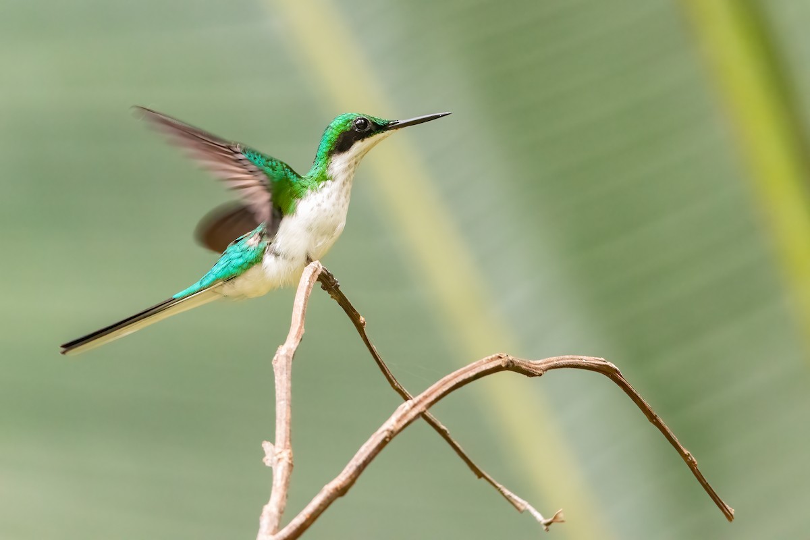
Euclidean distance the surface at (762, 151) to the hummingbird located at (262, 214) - 14.7 centimetres
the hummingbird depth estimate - 39.1 centimetres
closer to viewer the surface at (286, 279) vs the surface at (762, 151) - the surface at (762, 151)
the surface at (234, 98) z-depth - 41.6 centimetres
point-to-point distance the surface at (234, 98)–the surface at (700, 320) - 16.2 centimetres
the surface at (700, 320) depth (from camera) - 36.8 centimetres
